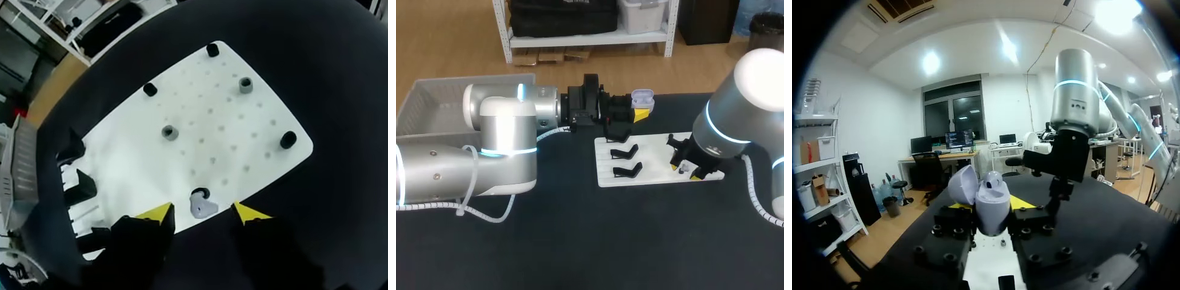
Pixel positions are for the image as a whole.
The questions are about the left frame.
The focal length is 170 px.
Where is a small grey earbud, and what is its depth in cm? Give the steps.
Pixel: (202, 206)
Edge pixels: (190, 210), (208, 199)
Size in pixels = √((208 - 190)² + (210 - 199)²) = 21 px
Actual size ≈ 1.3 cm
Depth = focal length · actual size / size in pixels = 170 · 1.3 / 21 = 10.5 cm
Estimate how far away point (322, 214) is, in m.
0.11
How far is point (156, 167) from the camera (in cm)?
14.9
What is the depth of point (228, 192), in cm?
12.9
